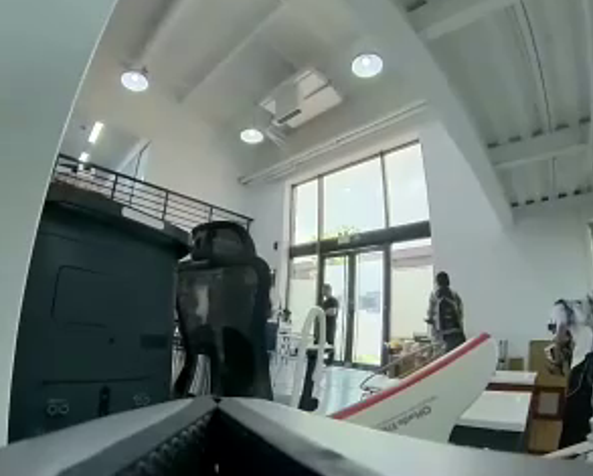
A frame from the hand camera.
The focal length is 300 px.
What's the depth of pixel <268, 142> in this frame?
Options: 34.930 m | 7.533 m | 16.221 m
7.533 m
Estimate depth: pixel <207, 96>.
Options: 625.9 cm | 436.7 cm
625.9 cm
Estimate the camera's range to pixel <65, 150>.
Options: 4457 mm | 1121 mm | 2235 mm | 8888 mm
4457 mm
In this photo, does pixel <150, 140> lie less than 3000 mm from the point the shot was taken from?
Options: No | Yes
No
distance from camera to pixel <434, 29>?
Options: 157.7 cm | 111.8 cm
157.7 cm
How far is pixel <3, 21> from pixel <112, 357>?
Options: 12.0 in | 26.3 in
26.3 in
